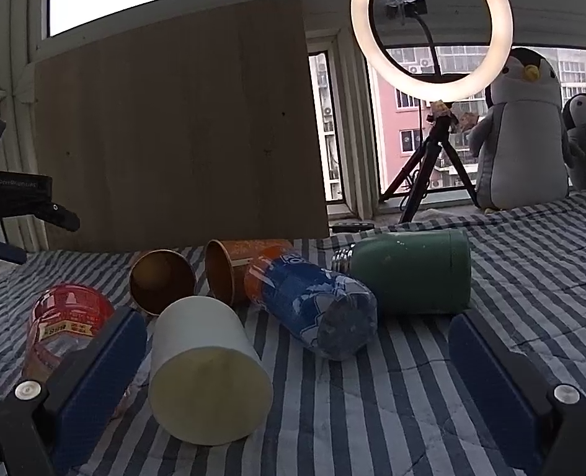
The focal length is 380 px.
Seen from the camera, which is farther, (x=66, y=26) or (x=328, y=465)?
(x=66, y=26)

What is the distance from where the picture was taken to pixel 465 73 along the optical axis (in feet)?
1.588

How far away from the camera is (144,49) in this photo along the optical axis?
22.88 inches

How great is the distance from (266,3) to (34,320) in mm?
570

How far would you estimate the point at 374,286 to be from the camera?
1.066 ft

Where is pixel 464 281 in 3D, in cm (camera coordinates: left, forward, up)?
(-14.3, 29.8, -3.9)

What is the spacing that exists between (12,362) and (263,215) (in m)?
0.432

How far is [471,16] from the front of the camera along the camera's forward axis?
0.535 meters

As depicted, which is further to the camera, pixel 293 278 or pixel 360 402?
pixel 293 278

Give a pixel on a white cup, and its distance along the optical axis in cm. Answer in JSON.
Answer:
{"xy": [204, 377], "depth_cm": 20.4}

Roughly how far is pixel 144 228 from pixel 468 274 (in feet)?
1.762

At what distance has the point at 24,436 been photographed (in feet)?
0.174

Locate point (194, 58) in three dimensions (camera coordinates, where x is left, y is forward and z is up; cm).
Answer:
(16.7, 57.7, 29.8)

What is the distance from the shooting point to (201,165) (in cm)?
61.1

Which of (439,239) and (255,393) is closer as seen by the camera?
(255,393)

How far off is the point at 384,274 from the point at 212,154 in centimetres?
39.1

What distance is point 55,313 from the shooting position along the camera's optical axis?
238 mm

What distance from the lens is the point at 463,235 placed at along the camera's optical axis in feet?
1.026
